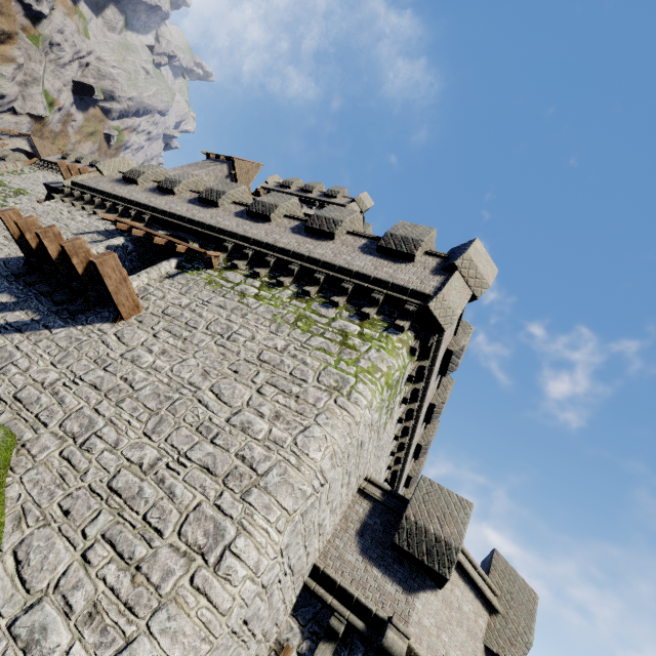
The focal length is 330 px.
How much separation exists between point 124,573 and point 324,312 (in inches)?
261

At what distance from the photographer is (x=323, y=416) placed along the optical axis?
21.4ft

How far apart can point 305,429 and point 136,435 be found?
3195 millimetres

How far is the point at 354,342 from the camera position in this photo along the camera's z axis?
26.9 feet

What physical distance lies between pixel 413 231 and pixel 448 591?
10.1 meters

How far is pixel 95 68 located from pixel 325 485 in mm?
108358

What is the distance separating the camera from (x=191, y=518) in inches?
200

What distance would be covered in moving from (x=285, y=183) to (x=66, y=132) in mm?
73187

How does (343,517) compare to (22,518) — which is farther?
(343,517)

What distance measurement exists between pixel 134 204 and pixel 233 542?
15156 mm

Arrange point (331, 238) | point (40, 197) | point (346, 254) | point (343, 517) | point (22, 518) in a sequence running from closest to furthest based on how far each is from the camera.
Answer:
point (22, 518)
point (343, 517)
point (346, 254)
point (331, 238)
point (40, 197)

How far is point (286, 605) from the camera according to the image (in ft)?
22.4

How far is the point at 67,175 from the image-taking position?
75.7 ft

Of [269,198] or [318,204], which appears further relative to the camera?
[318,204]

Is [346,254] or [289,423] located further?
[346,254]

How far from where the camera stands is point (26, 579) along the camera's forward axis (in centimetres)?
448

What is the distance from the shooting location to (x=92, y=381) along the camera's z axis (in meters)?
7.23

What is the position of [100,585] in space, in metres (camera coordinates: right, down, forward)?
(-3.06, 3.48, 4.43)

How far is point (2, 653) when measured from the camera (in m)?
3.92

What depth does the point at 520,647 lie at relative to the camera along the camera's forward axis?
7.88 meters

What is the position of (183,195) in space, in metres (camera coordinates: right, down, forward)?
(-6.87, -6.33, 15.64)

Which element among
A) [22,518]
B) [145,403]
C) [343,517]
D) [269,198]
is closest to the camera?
[22,518]

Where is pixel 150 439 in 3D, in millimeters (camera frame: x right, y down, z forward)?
(-3327, 2081, 6137)
